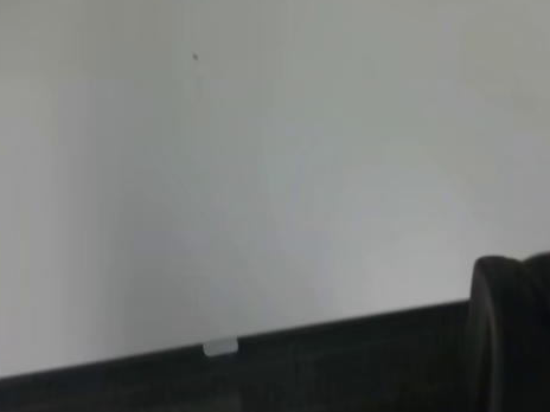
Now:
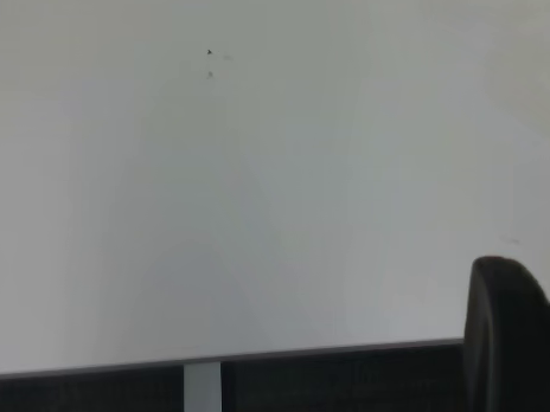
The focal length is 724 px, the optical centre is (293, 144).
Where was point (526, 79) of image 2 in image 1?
[493, 61]
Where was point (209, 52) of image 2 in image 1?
[197, 57]
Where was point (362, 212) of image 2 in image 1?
[349, 202]
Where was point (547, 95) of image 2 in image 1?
[512, 75]
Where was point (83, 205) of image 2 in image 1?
[102, 215]
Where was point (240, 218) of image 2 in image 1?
[242, 216]
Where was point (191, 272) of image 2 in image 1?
[204, 269]
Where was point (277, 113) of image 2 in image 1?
[267, 113]
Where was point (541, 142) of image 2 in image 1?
[507, 123]
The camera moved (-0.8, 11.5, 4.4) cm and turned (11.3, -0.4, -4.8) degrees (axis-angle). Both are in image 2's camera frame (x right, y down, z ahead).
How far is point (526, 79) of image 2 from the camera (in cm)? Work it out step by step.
In image 1: (493, 61)
Lens distortion: small
Corrected for the turn = (493, 61) rotated by (-11.3, 0.4, 4.8) degrees = (499, 221)
Parallax in y = 221 - 79 = 142 px
Pixels from centre = 221 - 144 = 77 px
Depth = (focal length * move down - pixels from centre * move ahead) / parallax = (724 * 11.5 - 77 * 4.4) / 142 = (8326 - 338.8) / 142 = 7987.2 / 142 = 56.2 cm
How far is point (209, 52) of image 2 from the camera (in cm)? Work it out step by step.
In image 1: (197, 57)
Lens distortion: small
Corrected for the turn = (197, 57) rotated by (-11.3, 0.4, 4.8) degrees = (204, 193)
Parallax in y = 193 - 52 = 141 px
Pixels from centre = 193 - 144 = 49 px
Depth = (focal length * move down - pixels from centre * move ahead) / parallax = (724 * 11.5 - 49 * 4.4) / 141 = (8326 - 215.6) / 141 = 8110.4 / 141 = 57.5 cm
